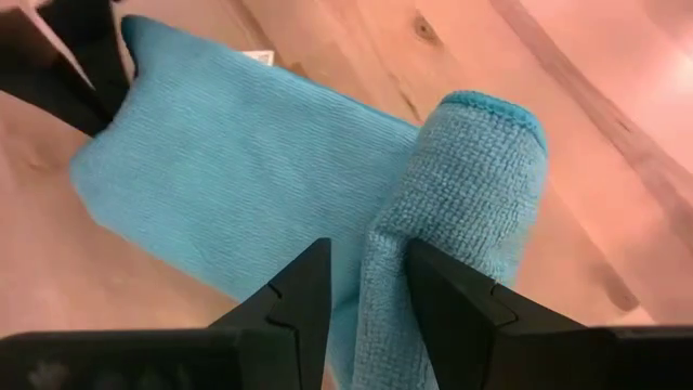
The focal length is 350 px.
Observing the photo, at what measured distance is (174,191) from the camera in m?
0.149

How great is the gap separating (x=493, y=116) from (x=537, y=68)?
0.291 ft

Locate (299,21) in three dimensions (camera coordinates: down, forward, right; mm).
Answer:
(-89, 180, -23)

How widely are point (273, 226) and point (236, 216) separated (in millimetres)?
17

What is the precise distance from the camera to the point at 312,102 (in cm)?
14.9

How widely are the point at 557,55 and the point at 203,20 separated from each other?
17.9cm

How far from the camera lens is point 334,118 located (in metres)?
0.147

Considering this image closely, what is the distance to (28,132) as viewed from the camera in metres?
0.181

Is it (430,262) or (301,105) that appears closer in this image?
(430,262)

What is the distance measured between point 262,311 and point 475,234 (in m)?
0.063

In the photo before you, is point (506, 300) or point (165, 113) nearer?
point (506, 300)

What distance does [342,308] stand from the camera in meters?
0.122

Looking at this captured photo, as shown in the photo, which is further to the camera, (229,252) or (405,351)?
(229,252)

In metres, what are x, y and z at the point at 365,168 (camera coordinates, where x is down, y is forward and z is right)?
(-0.010, 0.141, 0.008)

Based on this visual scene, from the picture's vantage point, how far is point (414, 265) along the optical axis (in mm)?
94

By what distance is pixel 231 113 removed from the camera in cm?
15.2

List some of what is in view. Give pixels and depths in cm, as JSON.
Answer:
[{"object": "light blue towel", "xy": [455, 206], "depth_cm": 9.9}]

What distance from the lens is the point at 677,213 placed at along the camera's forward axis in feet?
0.490
